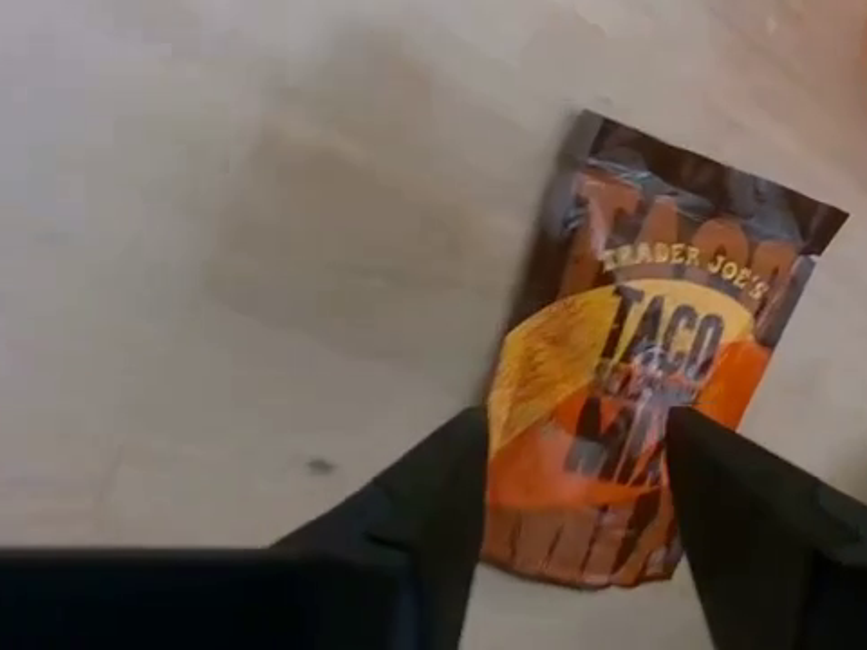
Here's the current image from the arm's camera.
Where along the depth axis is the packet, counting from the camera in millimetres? About 157 mm.
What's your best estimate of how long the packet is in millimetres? About 128 mm.
